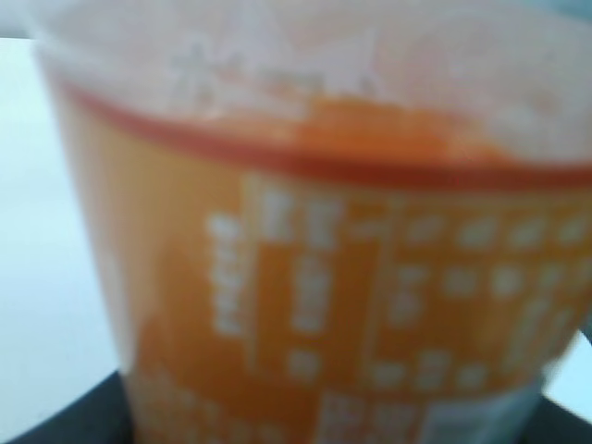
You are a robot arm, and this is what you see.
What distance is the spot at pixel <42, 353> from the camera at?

roughly 19.2 centimeters

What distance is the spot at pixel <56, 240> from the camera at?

roughly 24.8 centimeters

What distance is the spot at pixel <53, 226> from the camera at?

roughly 25.5 centimeters

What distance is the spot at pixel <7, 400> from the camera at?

roughly 17.8 centimeters

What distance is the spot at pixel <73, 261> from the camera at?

roughly 24.0 centimeters

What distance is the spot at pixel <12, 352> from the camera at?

roughly 19.0 centimeters

